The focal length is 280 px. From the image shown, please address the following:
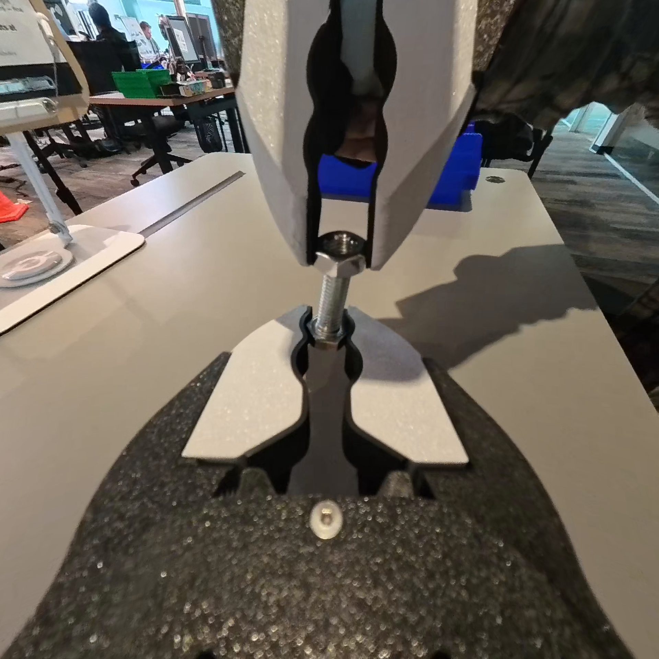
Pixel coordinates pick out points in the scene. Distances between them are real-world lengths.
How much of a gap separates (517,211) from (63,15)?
245.70 inches

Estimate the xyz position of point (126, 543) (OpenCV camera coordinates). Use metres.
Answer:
(-0.036, 0.038, 0.049)

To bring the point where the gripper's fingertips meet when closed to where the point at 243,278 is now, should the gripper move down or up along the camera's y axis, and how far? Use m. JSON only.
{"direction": "up", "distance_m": 0.052}

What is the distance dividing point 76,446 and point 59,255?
29.7 cm

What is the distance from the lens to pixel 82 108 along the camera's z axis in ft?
1.100

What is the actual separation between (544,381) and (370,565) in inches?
9.70

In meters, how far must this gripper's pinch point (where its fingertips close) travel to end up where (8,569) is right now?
0.224

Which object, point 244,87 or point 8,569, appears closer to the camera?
point 244,87

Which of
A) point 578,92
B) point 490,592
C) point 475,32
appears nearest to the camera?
point 490,592

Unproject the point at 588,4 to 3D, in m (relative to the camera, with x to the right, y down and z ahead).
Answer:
(0.134, -0.168, 0.143)

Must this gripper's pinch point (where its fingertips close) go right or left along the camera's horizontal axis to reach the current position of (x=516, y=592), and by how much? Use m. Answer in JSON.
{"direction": "right", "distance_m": 0.029}

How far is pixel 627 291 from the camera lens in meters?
1.397

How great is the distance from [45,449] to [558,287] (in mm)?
486

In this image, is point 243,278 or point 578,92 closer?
point 578,92

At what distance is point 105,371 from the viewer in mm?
243

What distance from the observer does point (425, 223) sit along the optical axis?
0.422 meters

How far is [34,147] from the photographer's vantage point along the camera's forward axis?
92.9 cm

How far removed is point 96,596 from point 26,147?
485 mm

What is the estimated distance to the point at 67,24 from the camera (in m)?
3.615

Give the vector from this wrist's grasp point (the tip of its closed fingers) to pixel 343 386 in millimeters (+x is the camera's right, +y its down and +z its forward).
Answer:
(12, 56, 82)

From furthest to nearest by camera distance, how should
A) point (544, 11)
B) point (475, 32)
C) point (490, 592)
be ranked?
point (544, 11) > point (475, 32) > point (490, 592)

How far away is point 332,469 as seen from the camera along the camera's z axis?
0.182m

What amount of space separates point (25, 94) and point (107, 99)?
2.347m

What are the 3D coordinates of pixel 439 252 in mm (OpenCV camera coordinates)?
(145, -101, 364)

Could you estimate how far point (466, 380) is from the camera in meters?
0.227

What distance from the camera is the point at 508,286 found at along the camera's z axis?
12.22 inches
